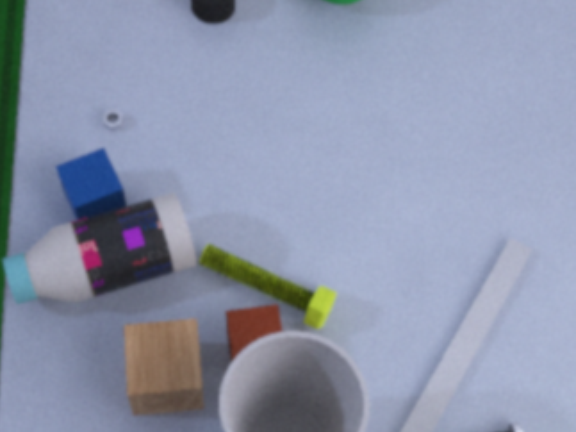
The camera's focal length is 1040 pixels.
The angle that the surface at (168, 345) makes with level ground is 0 deg.
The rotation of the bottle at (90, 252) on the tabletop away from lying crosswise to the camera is 20 deg.
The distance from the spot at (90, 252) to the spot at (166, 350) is 78 mm.
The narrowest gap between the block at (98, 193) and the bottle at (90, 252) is 8 mm.
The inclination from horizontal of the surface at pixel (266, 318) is 0 deg.
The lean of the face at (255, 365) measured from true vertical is 7 deg.
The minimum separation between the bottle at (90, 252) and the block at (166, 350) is 32 mm.
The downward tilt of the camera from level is 63 deg.
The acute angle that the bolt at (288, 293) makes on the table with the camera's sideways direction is 25 deg.
